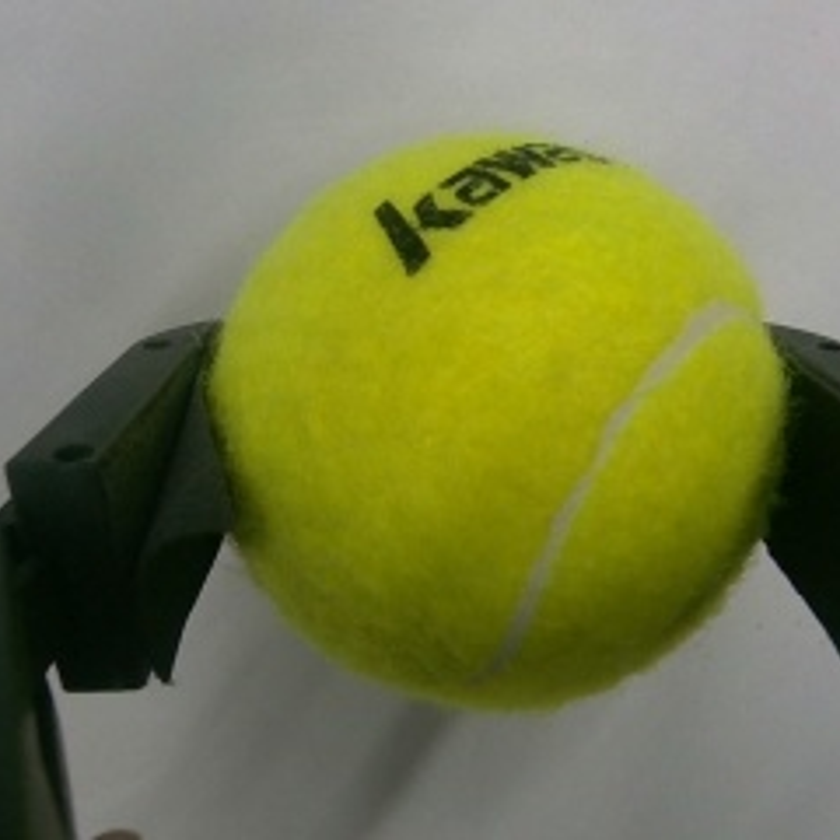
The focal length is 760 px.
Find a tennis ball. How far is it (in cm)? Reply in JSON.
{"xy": [495, 390], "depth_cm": 6.0}
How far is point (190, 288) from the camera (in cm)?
12.4
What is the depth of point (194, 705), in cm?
13.2
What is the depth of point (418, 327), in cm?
6.2
